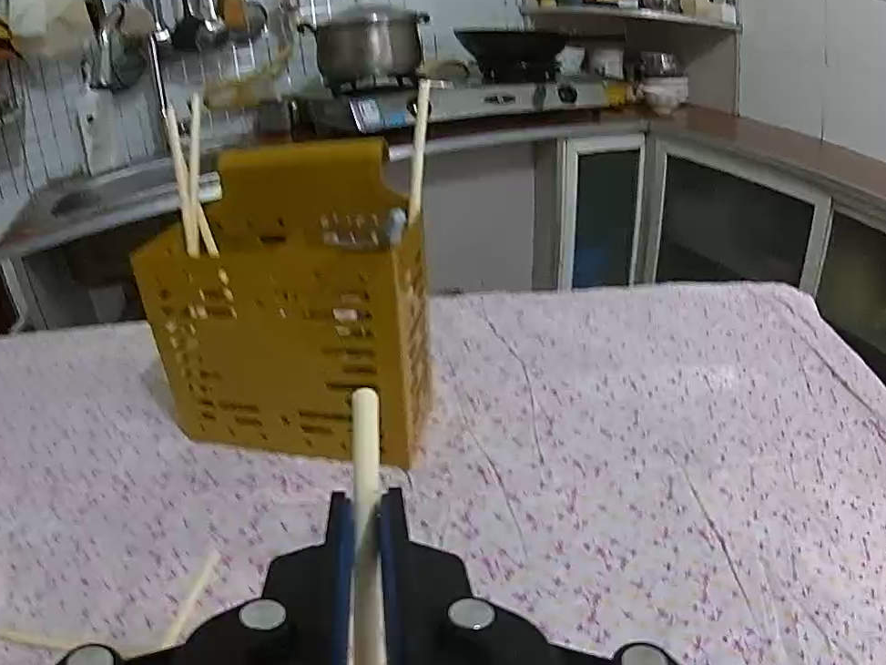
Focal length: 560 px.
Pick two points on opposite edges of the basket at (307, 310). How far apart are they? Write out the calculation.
Actual span ≈ 18.5 cm
Edge pixels: (273, 147), (287, 452)
Apparent span = √((287 − 273)² + (452 − 147)²) = 305 px
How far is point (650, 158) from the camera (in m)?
1.28
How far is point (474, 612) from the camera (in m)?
0.07
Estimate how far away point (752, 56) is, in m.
1.29
